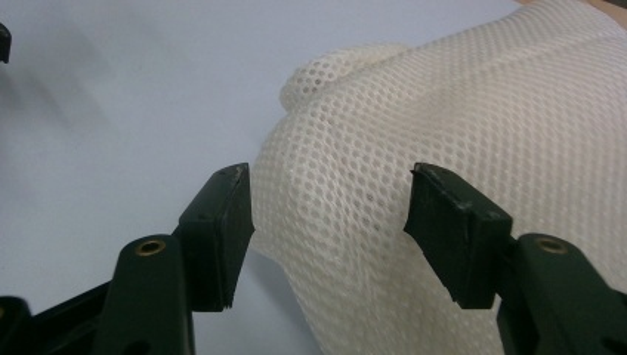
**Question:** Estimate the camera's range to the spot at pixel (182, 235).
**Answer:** 0.070 metres from the camera.

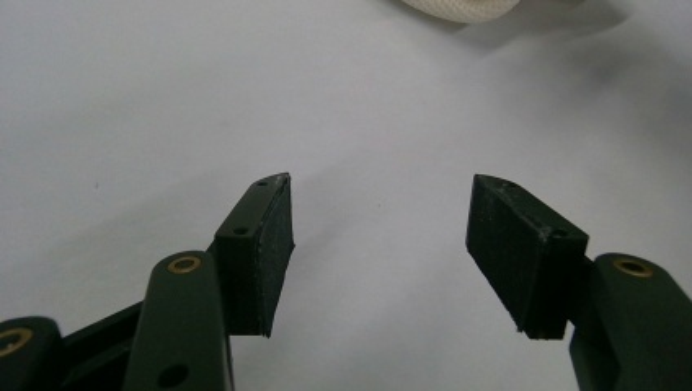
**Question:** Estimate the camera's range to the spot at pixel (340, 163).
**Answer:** 0.171 metres from the camera.

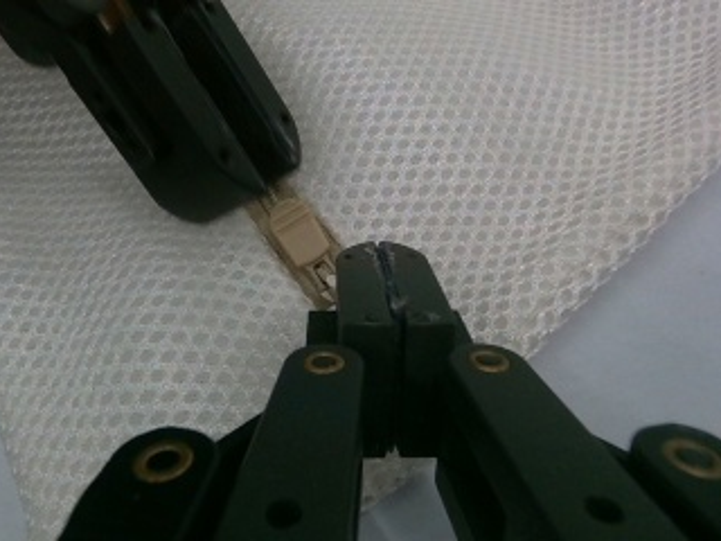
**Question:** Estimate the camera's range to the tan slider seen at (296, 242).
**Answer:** 0.100 metres from the camera.

